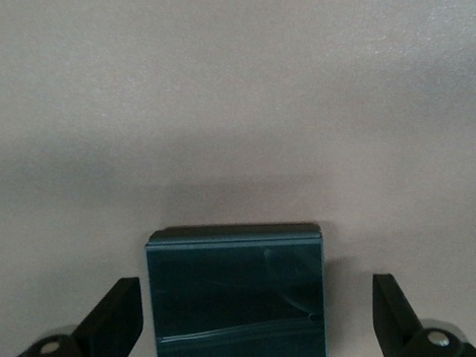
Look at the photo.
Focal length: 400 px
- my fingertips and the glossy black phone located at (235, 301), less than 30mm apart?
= Yes
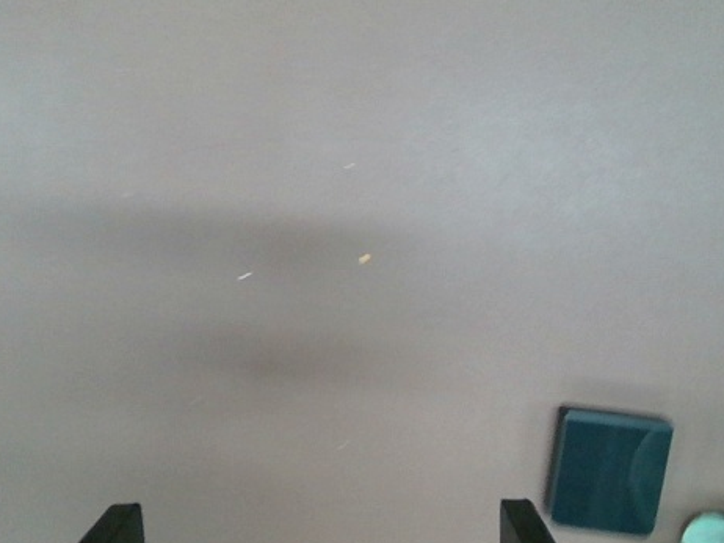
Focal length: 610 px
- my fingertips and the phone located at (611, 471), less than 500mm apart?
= Yes
